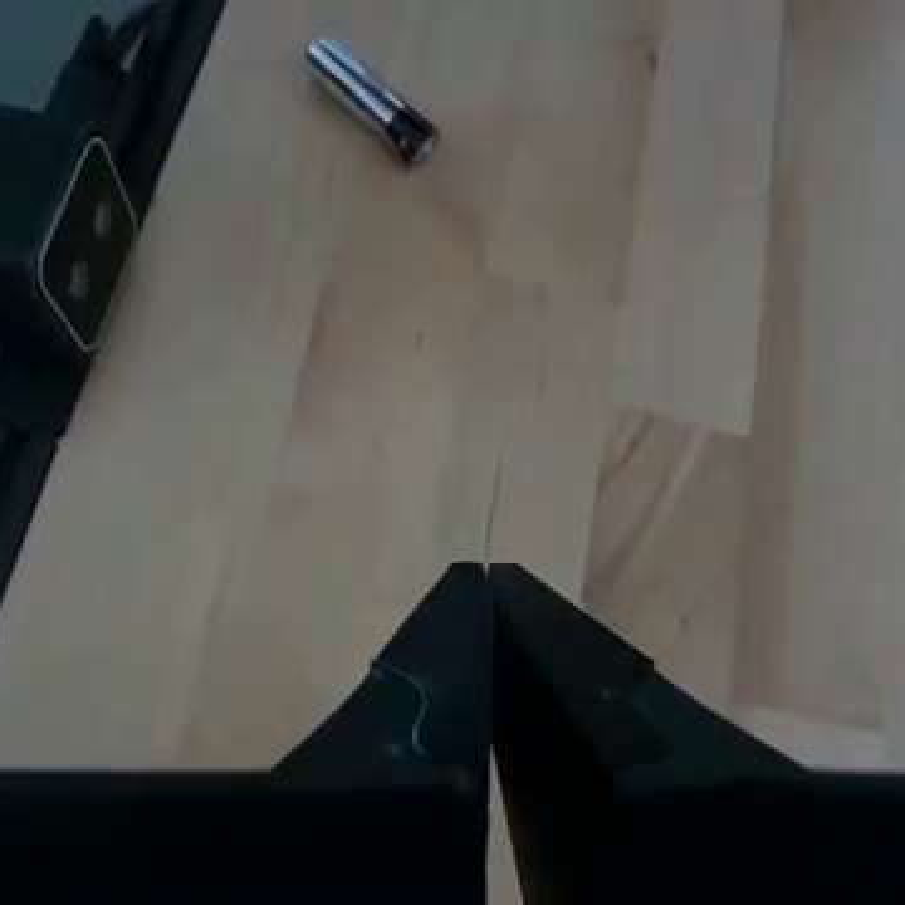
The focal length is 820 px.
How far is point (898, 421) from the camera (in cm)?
25.6
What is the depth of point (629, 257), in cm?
25.9
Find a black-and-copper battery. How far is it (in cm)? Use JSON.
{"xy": [383, 111], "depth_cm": 25.3}
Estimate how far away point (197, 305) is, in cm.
23.4
